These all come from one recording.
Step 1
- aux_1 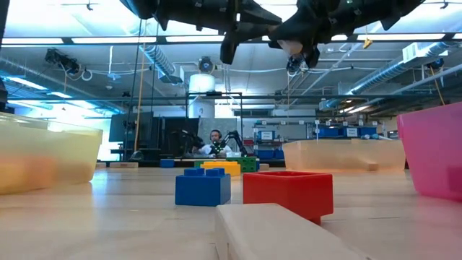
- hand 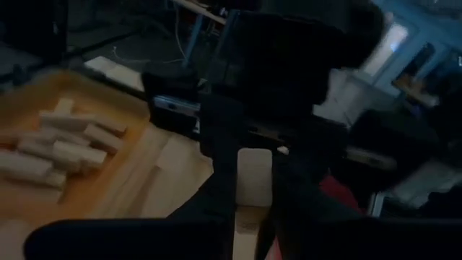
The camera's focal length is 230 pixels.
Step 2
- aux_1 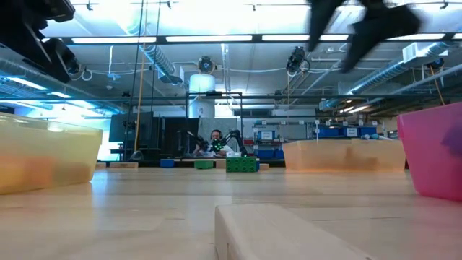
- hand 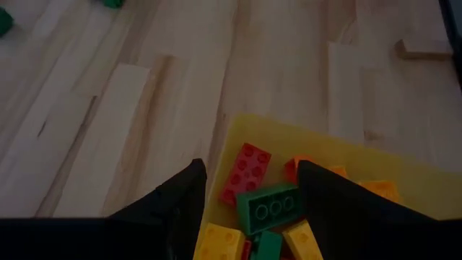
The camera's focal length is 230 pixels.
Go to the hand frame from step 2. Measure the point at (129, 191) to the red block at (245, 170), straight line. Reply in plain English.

Straight-line distance, the point at (129, 191) to the red block at (245, 170): 0.121 meters.

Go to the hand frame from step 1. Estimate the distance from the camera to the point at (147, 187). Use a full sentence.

The camera sees the point at (147, 187) at a depth of 0.391 meters.

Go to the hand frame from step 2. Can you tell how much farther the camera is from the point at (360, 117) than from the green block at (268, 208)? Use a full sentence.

Relative to the camera, the point at (360, 117) is deeper than the green block at (268, 208) by 0.090 meters.

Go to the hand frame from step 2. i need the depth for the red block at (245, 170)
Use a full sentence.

Relative to the camera, the red block at (245, 170) sits at a depth of 0.233 meters.

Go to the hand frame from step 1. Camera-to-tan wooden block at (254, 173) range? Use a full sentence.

The tan wooden block at (254, 173) sits 0.094 meters from the camera.

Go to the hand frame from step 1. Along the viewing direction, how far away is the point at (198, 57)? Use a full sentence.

The point at (198, 57) is at a depth of 3.159 meters.

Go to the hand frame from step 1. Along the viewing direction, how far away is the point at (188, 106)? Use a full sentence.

Seen from the camera, the point at (188, 106) lies at a depth of 0.164 meters.

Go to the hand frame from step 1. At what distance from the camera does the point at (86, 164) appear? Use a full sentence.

The range from the camera to the point at (86, 164) is 0.348 meters.

